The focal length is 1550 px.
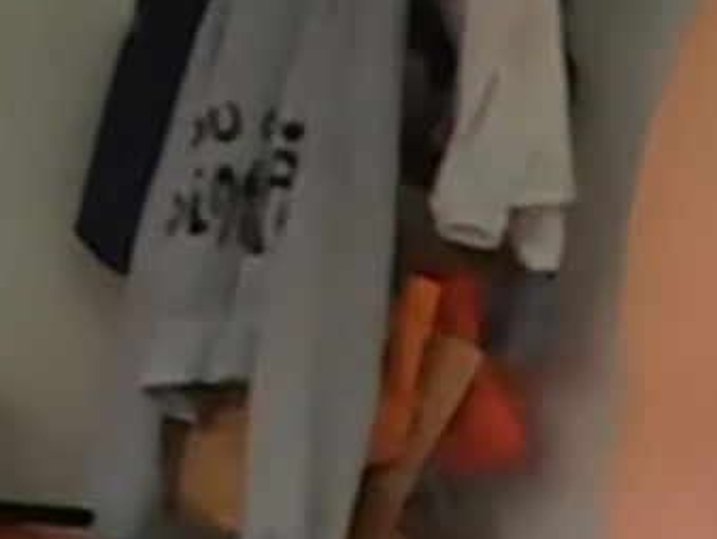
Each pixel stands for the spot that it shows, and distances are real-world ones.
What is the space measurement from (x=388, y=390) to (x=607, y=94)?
431mm

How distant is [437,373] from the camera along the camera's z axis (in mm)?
1814

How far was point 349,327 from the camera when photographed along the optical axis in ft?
5.382

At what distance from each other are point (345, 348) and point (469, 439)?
350 mm

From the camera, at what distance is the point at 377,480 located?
1773mm

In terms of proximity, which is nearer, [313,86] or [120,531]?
[313,86]

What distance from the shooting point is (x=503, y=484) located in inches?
81.70

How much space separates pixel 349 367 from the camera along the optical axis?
162.7cm

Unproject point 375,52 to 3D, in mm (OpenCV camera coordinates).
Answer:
(18, -231, 1641)

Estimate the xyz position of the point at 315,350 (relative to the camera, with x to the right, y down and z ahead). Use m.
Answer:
(-0.044, 0.083, 1.598)

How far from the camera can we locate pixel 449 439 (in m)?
1.887

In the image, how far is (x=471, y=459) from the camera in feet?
6.390

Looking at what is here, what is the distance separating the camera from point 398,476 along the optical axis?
1.819 m

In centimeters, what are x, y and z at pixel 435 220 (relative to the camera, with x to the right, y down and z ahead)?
(8.5, -5.4, 171.8)

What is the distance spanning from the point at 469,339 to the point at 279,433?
0.353 meters

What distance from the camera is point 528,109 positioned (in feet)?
5.703

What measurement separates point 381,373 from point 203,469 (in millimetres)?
262

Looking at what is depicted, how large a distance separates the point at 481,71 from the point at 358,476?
1.524 feet

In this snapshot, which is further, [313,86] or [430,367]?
[430,367]

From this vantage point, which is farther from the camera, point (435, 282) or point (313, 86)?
point (435, 282)

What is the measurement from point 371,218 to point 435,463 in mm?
379
